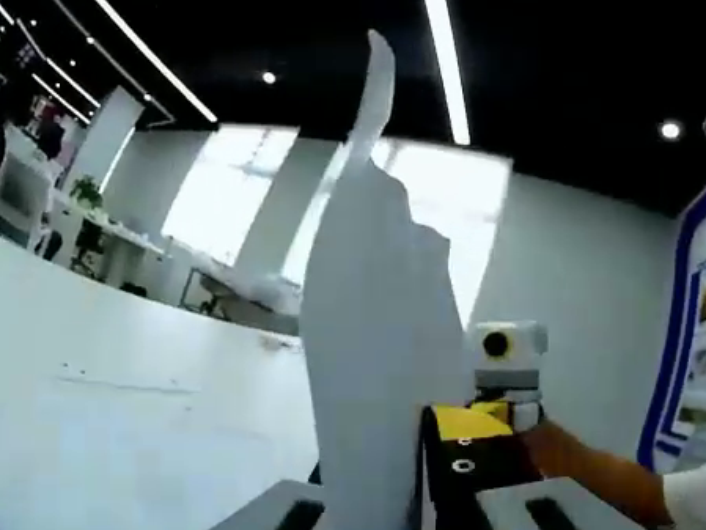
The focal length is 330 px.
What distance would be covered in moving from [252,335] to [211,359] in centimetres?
54.6

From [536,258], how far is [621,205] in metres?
0.953

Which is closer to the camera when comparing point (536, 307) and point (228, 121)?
point (536, 307)

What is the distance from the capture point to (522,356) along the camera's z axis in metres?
0.252

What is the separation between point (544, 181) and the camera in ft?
7.841

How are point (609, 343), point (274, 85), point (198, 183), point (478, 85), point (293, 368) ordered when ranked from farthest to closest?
point (198, 183) > point (274, 85) > point (478, 85) > point (609, 343) > point (293, 368)

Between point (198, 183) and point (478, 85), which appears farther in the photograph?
point (198, 183)

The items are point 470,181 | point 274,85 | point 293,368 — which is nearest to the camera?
point 293,368

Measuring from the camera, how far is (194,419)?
1.344 ft

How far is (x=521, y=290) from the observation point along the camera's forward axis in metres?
2.248

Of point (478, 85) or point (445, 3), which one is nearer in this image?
point (445, 3)

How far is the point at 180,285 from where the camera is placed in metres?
3.515

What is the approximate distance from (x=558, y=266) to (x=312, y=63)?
295.7 centimetres

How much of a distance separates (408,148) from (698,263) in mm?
2729

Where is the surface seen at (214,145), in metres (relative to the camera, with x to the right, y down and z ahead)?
(-2.063, -1.653, 4.271)

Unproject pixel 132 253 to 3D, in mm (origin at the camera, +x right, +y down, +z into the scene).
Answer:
(-2384, -79, 2967)

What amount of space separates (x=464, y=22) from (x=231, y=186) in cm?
314.2

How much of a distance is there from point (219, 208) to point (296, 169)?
1.152 metres

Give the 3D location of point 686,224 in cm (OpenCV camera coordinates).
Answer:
(251.7, -28.6, 154.9)

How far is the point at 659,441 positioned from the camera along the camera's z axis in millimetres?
1101

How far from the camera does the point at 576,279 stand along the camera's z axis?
2090mm

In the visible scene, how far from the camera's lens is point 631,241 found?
1.958m

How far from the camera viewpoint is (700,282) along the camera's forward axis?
1208 millimetres
